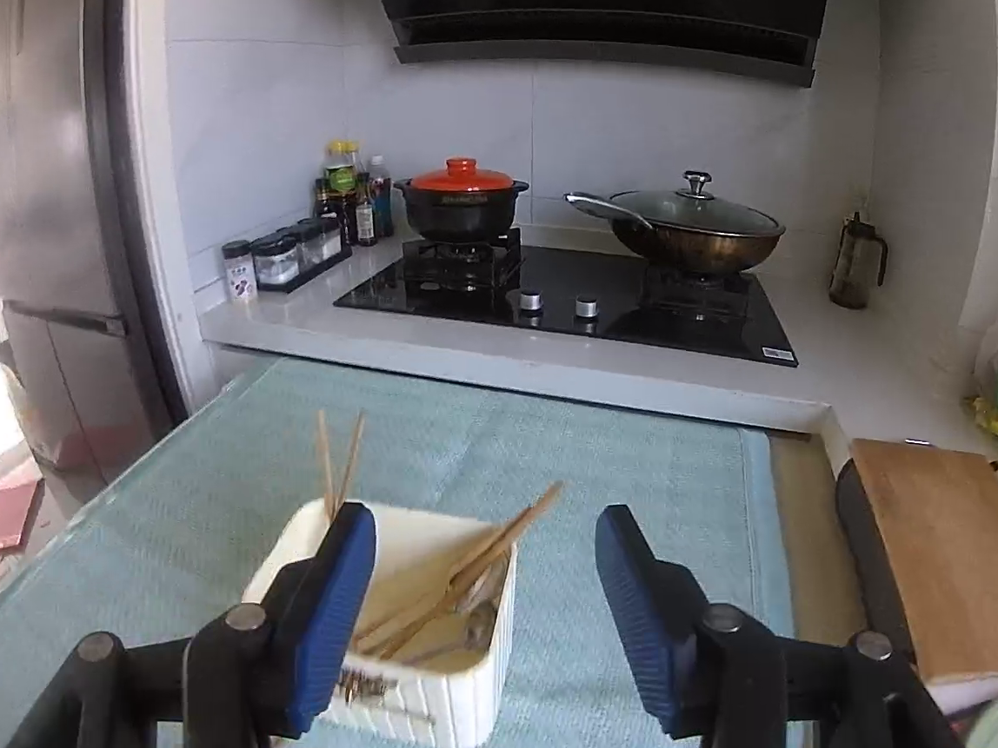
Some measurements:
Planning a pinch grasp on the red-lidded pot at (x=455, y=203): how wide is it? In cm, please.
Around 20.2 cm, I'd say.

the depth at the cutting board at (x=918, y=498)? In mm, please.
About 401 mm from the camera.

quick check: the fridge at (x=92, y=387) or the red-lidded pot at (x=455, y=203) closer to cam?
The red-lidded pot is nearer.

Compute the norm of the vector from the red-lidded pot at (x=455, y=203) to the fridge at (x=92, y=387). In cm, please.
They're about 97.6 cm apart.

